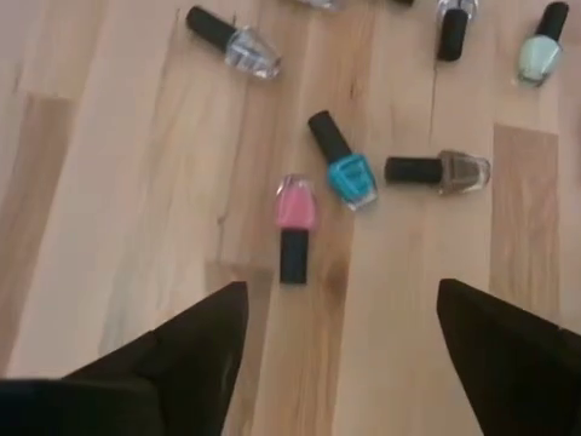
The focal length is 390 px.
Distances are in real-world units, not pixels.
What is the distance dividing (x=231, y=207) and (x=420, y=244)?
0.386ft

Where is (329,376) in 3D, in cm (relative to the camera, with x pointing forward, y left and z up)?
(22.1, -2.3, -9.0)

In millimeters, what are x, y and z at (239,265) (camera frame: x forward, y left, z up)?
(232, 30, -28)

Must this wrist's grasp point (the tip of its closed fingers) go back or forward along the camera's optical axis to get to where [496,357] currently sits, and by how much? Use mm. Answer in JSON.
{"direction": "back", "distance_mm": 32}

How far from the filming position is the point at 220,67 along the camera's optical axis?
258mm

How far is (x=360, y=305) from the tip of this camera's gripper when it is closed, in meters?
0.127

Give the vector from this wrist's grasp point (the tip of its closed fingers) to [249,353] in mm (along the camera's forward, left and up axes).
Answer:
(113, 39, -56)

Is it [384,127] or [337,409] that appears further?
[384,127]

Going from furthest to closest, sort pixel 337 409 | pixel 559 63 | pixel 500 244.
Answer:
pixel 559 63, pixel 500 244, pixel 337 409

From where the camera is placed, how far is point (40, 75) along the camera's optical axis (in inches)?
9.92

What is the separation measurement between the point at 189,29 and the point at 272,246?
154 millimetres

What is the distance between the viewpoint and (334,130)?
9.28 inches

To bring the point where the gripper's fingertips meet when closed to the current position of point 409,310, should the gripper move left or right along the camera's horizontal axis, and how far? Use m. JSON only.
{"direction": "right", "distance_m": 0.055}

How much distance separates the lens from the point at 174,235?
0.234m

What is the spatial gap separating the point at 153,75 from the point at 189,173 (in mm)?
70

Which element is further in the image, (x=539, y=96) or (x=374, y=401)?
(x=539, y=96)

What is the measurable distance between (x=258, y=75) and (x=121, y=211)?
4.73 inches

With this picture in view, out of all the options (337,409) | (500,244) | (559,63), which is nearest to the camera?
(337,409)

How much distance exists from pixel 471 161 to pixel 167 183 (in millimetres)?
188

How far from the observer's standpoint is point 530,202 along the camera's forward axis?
24.6cm

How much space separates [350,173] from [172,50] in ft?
0.467

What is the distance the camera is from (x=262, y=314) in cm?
22.7

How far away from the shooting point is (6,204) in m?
0.235

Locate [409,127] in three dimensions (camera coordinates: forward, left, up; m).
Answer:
(0.254, -0.079, 0.059)

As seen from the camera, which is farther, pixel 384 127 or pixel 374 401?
pixel 384 127

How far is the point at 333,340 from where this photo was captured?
0.738 feet

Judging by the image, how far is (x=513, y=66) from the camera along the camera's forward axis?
0.875ft
